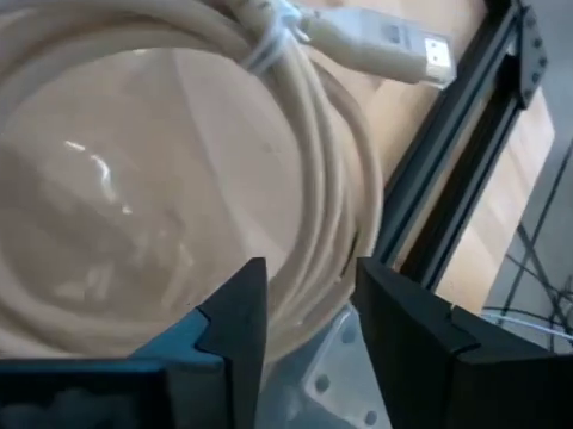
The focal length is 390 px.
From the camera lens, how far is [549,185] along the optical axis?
2729mm

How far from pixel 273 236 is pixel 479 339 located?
15.1 cm

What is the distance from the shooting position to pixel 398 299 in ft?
0.273

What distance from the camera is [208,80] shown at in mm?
181

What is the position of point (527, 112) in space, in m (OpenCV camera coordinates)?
(0.243, -0.103, 0.390)

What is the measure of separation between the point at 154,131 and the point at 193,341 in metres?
0.126

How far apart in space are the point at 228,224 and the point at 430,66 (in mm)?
114

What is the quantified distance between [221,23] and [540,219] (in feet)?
10.325

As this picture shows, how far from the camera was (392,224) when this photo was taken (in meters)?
0.249

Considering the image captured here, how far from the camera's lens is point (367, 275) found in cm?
10.3

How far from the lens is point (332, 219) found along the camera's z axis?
122 millimetres

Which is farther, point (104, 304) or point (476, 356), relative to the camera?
point (104, 304)

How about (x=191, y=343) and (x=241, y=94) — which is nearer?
(x=191, y=343)

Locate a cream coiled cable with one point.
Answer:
(142, 179)

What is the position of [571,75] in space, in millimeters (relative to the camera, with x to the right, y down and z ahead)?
(2046, -999, 2766)

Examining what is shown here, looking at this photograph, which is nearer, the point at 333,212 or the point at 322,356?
the point at 333,212

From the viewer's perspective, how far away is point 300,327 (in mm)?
132

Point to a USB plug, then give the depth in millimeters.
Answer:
(405,48), 120 millimeters

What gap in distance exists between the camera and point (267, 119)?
20.2 cm
